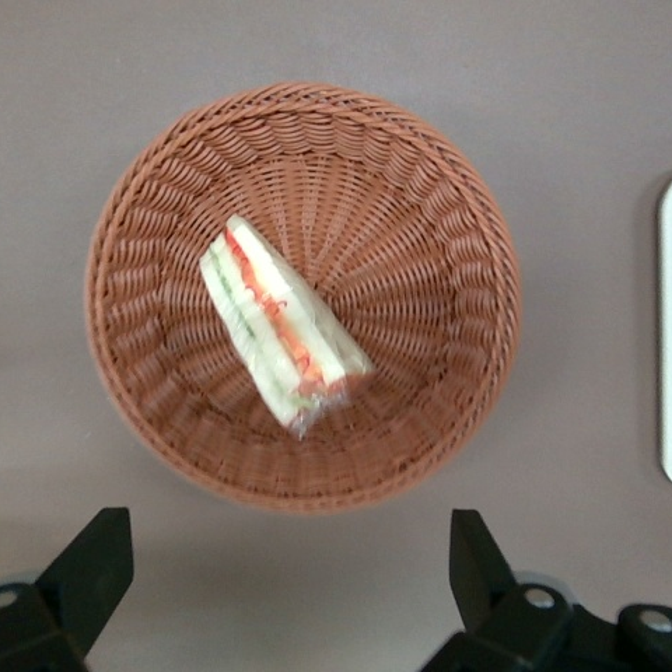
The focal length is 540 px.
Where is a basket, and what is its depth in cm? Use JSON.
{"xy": [367, 259], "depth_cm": 39.4}
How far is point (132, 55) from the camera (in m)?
0.376
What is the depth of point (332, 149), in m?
0.374
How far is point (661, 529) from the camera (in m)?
0.467
